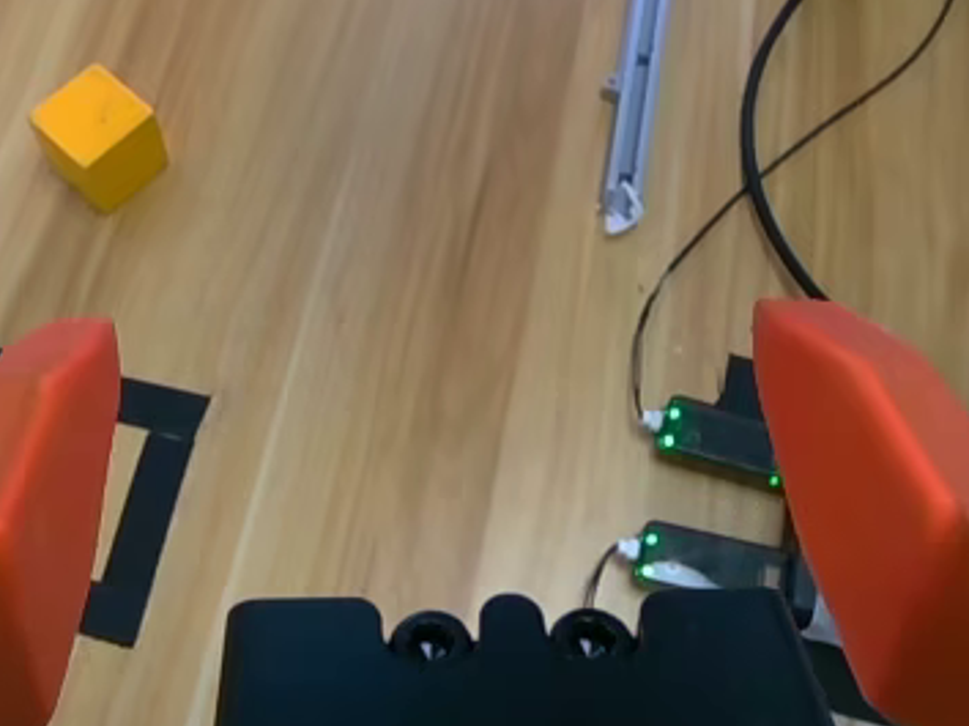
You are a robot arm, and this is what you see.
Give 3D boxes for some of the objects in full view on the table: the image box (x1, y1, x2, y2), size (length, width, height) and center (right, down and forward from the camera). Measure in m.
orange cube: [30, 66, 167, 214], [0.044, 0.041, 0.041], [-0.167, -0.094, 0.453] m

